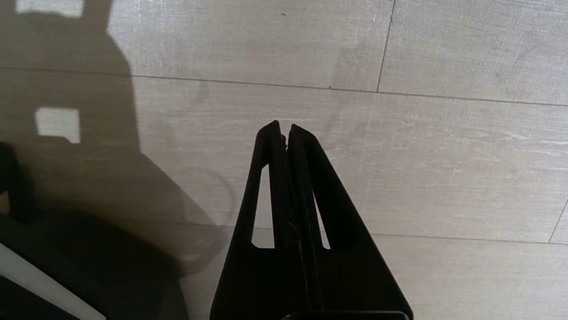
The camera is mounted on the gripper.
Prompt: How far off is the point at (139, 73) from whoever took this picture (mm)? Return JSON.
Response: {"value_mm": 405}

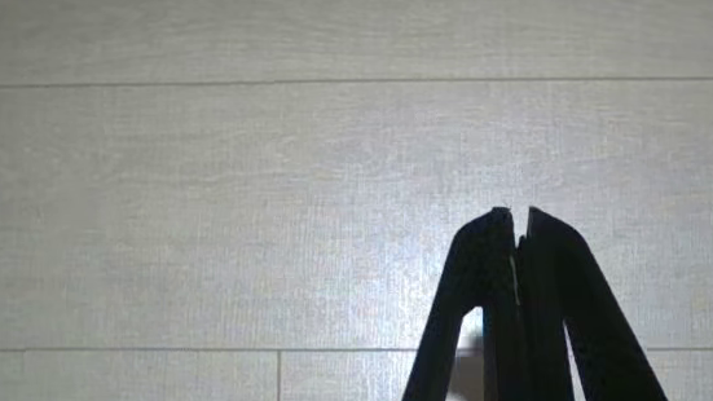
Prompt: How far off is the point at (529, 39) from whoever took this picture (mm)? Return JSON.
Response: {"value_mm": 623}

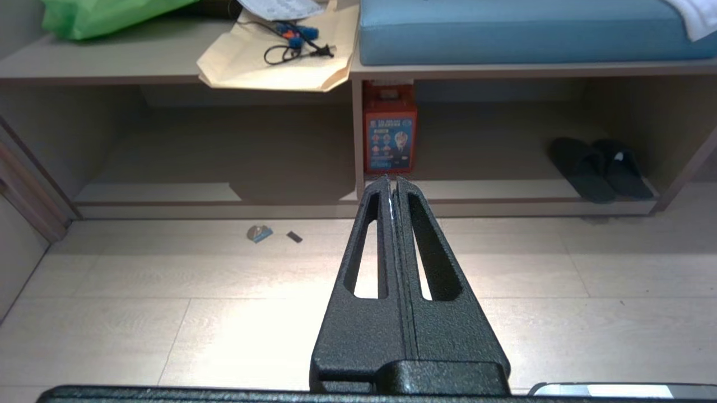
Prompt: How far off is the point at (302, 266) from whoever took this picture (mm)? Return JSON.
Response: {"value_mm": 910}

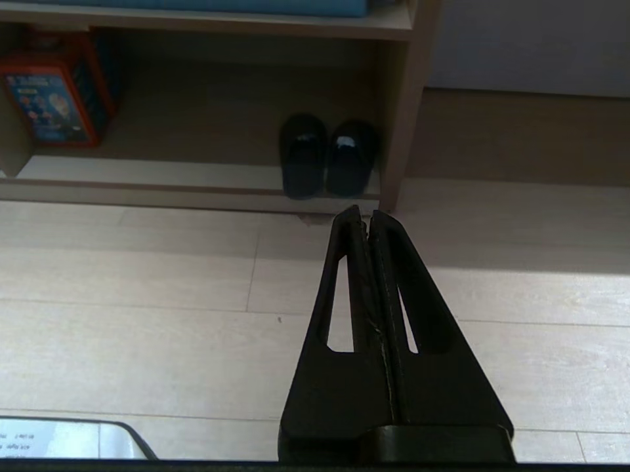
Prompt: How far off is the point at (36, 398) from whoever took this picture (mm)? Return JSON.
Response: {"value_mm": 708}

